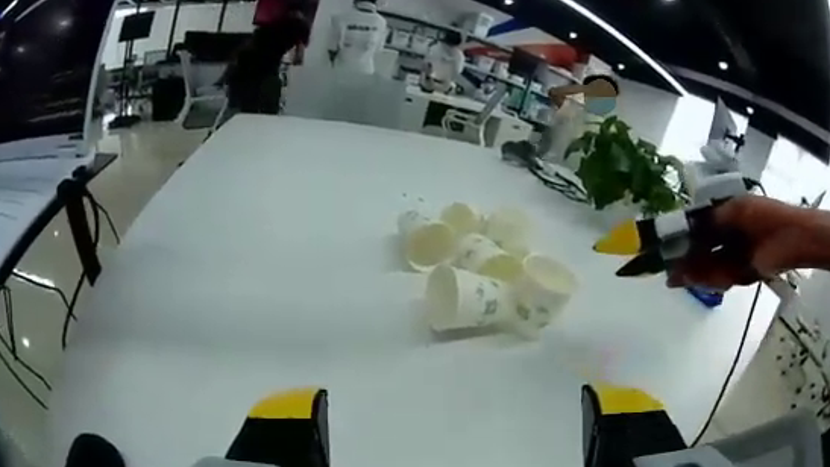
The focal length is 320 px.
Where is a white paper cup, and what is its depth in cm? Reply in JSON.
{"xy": [463, 299], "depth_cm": 31.6}
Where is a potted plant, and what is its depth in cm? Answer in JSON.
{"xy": [621, 167], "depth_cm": 71.9}
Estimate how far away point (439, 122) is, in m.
2.937
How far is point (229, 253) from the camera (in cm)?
34.0
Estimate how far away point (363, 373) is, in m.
0.272
